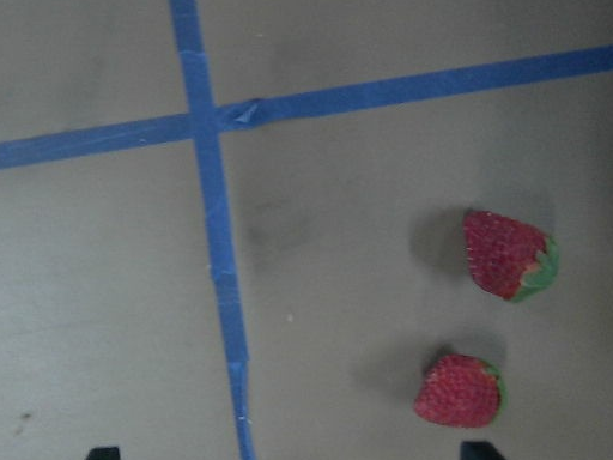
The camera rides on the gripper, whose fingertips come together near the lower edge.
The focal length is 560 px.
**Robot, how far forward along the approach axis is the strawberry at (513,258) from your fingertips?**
55 millimeters

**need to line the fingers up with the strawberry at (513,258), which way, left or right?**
Right

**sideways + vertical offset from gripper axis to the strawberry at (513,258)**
Right by 88 millimeters and up by 52 millimeters

